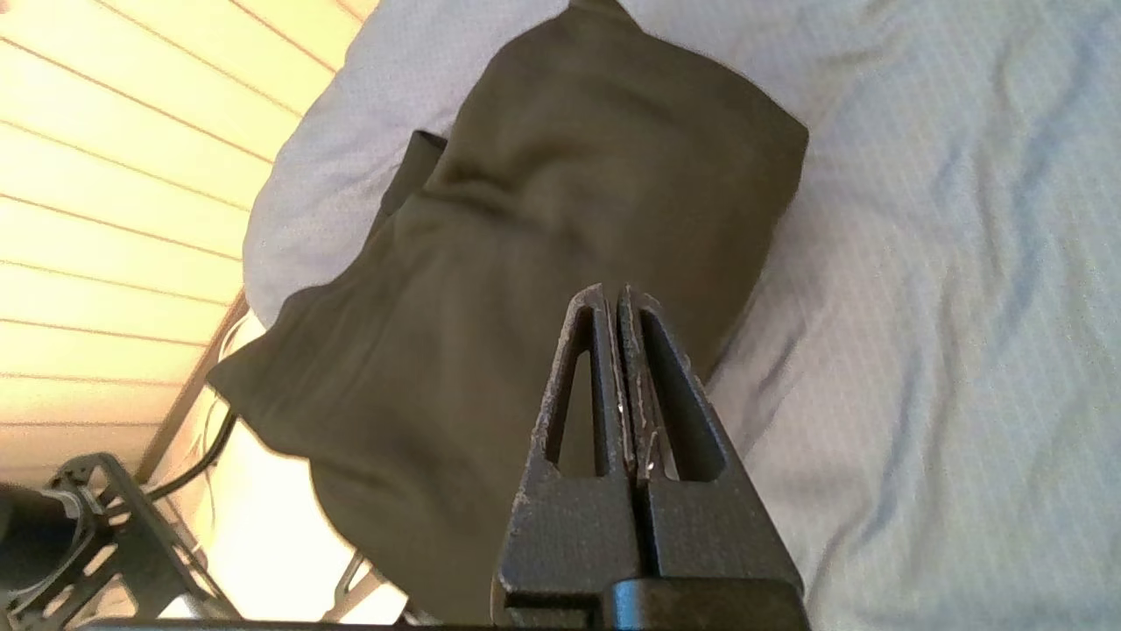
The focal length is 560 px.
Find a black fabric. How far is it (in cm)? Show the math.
Pixel: (613, 180)
Edges: (329, 518), (732, 72)
Span in pixels = √((732 − 329)² + (518 − 72)²) = 601 px
Actual span ≈ 31.1 cm
Distance from the camera = focal length × actual span / span in pixels = 560 × 31.1 / 601 = 29.0 cm
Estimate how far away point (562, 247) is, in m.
0.274
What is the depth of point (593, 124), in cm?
27.5
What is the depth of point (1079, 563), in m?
0.243
